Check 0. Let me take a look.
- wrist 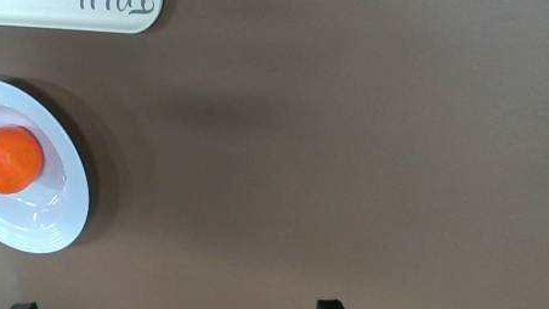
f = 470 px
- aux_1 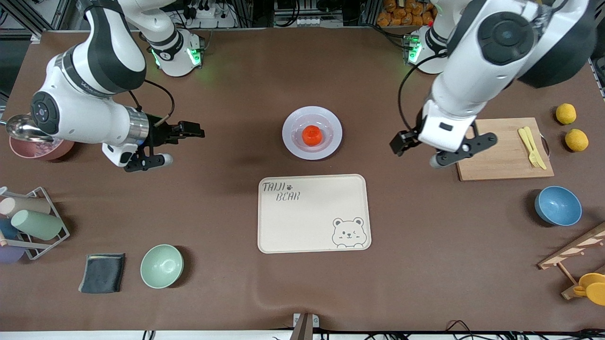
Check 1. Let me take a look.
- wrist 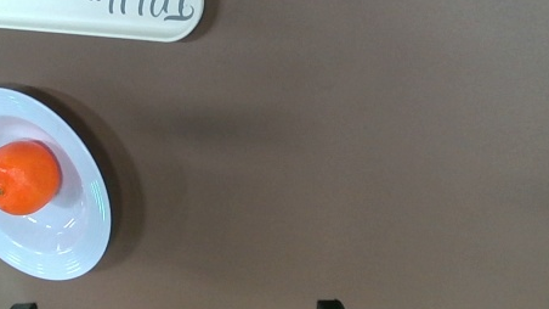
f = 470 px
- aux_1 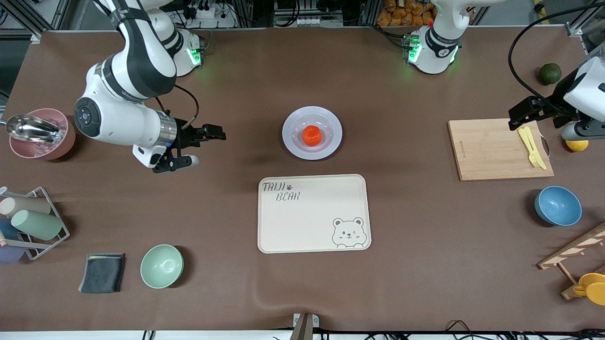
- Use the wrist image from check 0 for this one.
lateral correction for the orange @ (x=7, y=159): 20 cm left
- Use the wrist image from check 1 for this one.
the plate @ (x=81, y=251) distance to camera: 49 cm
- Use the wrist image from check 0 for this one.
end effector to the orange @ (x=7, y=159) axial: 33 cm
